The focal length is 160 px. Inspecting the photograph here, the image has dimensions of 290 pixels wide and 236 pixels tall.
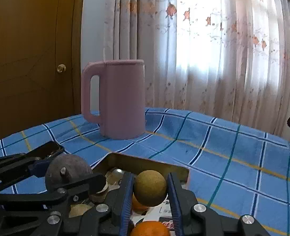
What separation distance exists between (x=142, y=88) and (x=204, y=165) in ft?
0.841

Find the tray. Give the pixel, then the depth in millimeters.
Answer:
[147, 163], 269 millimeters

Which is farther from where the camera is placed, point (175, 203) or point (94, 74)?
point (94, 74)

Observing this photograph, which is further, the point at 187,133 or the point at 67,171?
the point at 187,133

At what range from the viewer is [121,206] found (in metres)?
0.075

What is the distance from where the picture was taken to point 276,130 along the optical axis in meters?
1.729

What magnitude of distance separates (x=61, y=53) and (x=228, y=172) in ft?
3.629

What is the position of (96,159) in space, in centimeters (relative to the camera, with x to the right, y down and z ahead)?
(-10.5, 8.9, 33.5)

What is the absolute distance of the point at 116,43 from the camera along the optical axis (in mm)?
912

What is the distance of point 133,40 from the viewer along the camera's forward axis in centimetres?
95.2

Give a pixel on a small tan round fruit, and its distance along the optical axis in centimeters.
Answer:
[150, 187], 10.3 centimeters

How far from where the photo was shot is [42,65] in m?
0.870

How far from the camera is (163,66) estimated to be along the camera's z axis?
3.540 feet

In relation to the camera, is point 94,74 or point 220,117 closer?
point 94,74

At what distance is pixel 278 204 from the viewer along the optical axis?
0.185 m

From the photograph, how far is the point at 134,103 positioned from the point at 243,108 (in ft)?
4.694

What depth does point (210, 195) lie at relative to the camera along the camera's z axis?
236 millimetres

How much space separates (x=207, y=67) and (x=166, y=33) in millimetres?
424

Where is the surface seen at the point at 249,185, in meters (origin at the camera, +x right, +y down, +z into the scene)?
(0.203, 0.125, 0.249)
